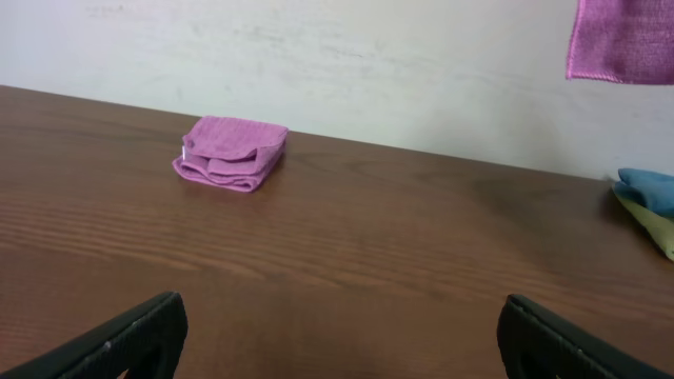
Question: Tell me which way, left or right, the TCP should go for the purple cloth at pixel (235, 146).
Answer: left

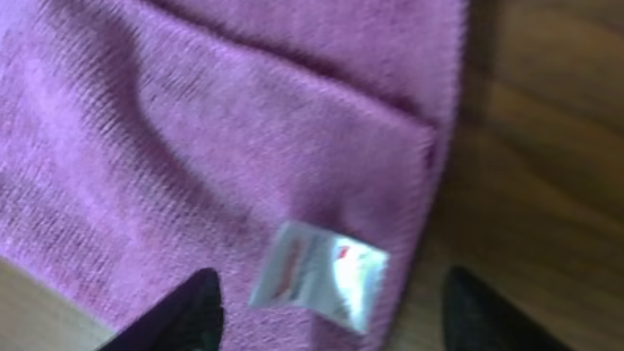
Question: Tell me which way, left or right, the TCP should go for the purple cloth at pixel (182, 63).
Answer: left

